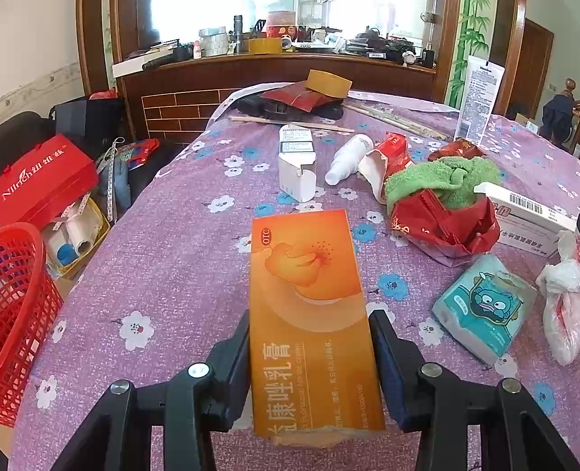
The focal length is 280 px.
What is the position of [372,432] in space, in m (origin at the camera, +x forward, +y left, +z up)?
(0.073, -0.026, -0.066)

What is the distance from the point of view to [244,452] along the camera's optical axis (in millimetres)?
100

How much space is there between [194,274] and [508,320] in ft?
0.682

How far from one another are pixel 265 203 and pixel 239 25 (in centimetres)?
90.9

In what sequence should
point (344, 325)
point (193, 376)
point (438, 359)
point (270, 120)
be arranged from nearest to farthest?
point (193, 376) < point (344, 325) < point (438, 359) < point (270, 120)

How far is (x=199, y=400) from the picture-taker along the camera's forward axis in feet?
0.220

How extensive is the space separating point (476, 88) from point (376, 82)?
490 millimetres

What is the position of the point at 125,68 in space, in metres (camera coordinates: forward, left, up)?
(0.788, 0.650, 0.641)

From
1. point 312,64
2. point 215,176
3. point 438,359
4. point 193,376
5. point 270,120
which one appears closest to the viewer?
point 193,376

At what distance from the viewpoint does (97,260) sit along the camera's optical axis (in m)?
0.193

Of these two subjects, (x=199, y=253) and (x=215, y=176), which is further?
(x=215, y=176)

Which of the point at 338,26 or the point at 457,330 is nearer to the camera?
the point at 457,330

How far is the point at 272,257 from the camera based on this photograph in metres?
0.120

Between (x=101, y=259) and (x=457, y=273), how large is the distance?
0.935 ft

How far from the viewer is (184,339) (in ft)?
0.482

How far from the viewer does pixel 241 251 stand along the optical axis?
203 millimetres

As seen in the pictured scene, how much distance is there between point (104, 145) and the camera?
904mm

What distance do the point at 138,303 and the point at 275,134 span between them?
29.6 centimetres

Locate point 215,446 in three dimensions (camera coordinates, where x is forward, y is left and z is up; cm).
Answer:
(10.1, 3.9, -10.0)

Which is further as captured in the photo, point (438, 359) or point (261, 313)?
point (438, 359)

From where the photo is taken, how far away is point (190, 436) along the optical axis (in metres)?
0.051

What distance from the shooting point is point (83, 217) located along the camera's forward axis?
0.598 m

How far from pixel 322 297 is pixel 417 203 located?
0.138 m
